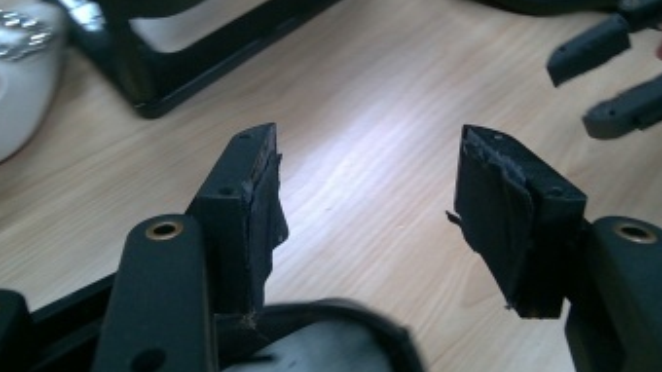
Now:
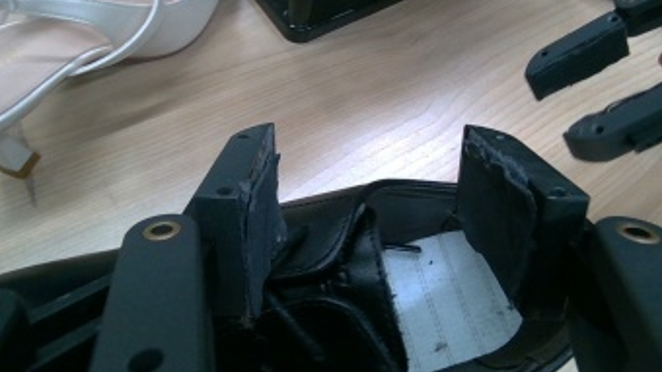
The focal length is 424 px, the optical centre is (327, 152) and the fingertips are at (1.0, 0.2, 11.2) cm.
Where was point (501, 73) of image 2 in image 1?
[378, 110]
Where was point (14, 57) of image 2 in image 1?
out of view
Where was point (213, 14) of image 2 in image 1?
[49, 106]
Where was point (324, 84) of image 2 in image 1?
[182, 162]
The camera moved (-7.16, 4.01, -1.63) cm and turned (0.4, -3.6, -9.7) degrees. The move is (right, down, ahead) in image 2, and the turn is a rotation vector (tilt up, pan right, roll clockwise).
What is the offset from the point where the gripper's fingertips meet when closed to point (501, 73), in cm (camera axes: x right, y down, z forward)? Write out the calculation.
Same point in image 1: (378, 110)
Lens distortion: small
With the camera's turn undone = (378, 110) rotated by (-0.4, 3.6, 9.7) degrees = (411, 124)
Parallax in x = 411 − 501 = -90 px
Pixels from centre = 411 − 327 = 84 px
Depth = (focal length × move right − pixels from centre × move ahead) ÷ parallax = (424 × (-7.16) − 84 × (-1.63)) ÷ (-90) = (-3035.84 − (-136.92)) ÷ (-90) = -2898.92 ÷ (-90) = 32.2 cm
Right of the camera = (x − centre x) × depth ÷ focal length = (501 − 327) × 32.2 ÷ 424 = 13.2 cm
Down from the camera = (y − centre y) × depth ÷ focal length = (73 − 152) × 32.2 ÷ 424 = -6.0 cm
Offset = (right, down, depth) − fingertips = (13.2, -6.0, 32.2) − (1.0, 0.2, 11.2) = (12.2, -6.2, 21.0) cm
If I closed now, would that point be between the fingertips? no
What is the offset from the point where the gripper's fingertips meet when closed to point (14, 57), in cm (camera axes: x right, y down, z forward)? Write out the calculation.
Same point in image 1: out of view, so can't triangulate
Depth ≈ 19.3 cm
Right of the camera ≈ -14.4 cm
Down from the camera ≈ -4.4 cm
Offset = (right, down, depth) − fingertips = (-14.4, -4.4, 19.3) − (1.0, 0.2, 11.2) = (-15.4, -4.6, 8.1) cm
If I closed now, would that point be between the fingertips? no
